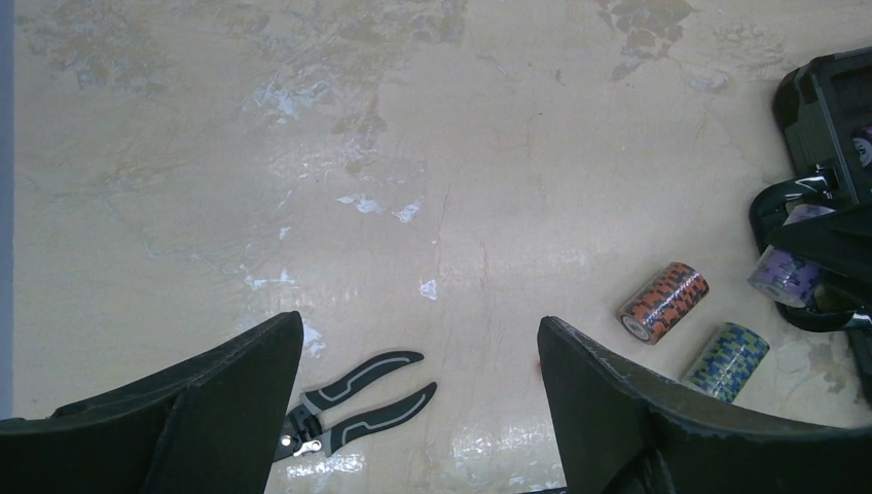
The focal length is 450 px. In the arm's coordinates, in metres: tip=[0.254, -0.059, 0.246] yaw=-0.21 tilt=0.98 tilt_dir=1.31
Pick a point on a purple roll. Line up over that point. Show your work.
Purple roll: pixel (786, 277)
Where the gripper would land: (410, 315)
Gap right in the picture ≈ 0.271 m
Gap up in the picture ≈ 0.030 m
Picture right, in the arm's axes = (cos(yaw), sin(yaw)) = (cos(-0.21), sin(-0.21)) = (0.978, -0.208)
Picture up, in the arm's axes = (-sin(yaw), cos(yaw)) = (0.208, 0.978)
Move = gap right × picture right + gap up × picture up = 0.271 × (0.978, -0.208) + 0.030 × (0.208, 0.978) = (0.271, -0.027) m
Goal = tip + move = (0.254, -0.059) + (0.271, -0.027) = (0.525, -0.086) m
Length of the move = √(0.271² + (-0.027)²) = 0.272 m
Already lined up (within 0.02 m)? 0.272 ≥ 0.02, so no
